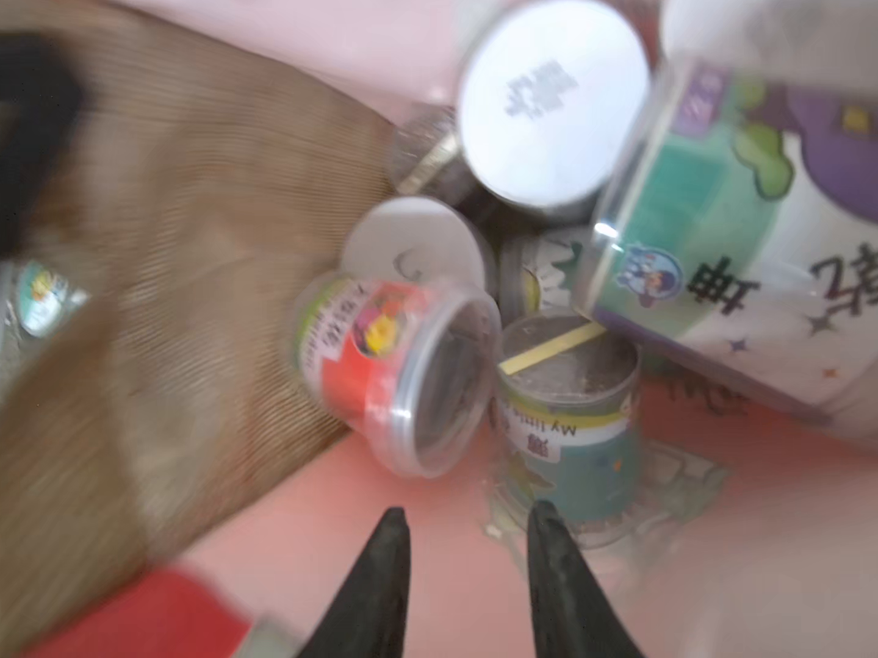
Operator: Tell me the sideways offset of the teal seed jar seen at (571, 437) relative to the end effector. I need it in centimeters. Count right as positive.
Robot: +3.3
Operator: What's the forward offset of the teal seed jar seen at (571, 437) from the fingertips along the tool axis in centimeters?
Robot: 3.8
